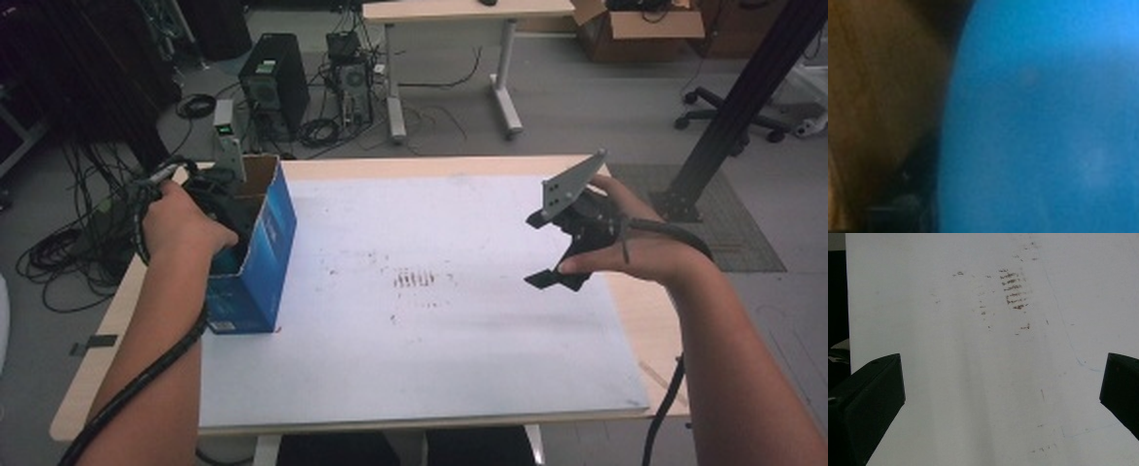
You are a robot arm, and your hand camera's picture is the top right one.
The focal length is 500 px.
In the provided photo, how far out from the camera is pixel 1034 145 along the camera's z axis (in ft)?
0.226

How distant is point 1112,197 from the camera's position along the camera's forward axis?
64mm

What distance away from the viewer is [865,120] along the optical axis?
0.077 meters

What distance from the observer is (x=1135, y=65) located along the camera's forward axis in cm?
6.5

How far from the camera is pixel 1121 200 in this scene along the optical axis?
64mm

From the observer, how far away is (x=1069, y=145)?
0.067m

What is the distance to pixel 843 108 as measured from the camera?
0.081m

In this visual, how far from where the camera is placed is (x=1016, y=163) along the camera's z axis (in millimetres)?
70
